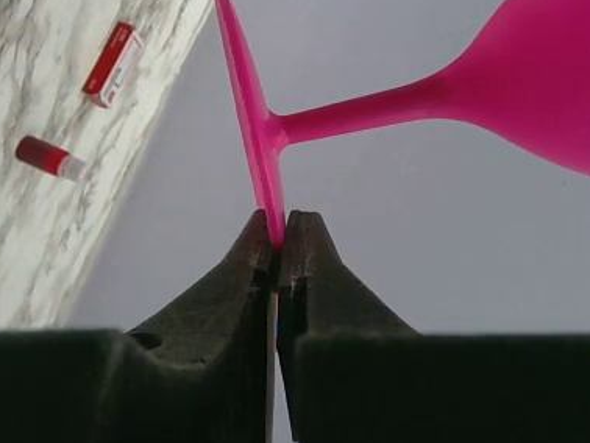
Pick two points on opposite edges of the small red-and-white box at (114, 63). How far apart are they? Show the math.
True size ≈ 7.0 cm
Edges: (95, 102), (133, 29)
Size in the image = √((133 − 95)² + (102 − 29)²) = 82 px
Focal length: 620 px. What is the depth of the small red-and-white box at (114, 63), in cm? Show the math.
Depth = focal length × true size ÷ size in the image = 620 × 7.0 ÷ 82 = 52.9 cm
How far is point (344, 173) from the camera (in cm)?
76.9
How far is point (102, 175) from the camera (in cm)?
64.3
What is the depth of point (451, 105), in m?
0.15
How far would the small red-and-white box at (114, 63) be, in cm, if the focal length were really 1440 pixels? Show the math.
Depth = focal length × true size ÷ size in the image = 1440 × 7.0 ÷ 82 = 122.9 cm
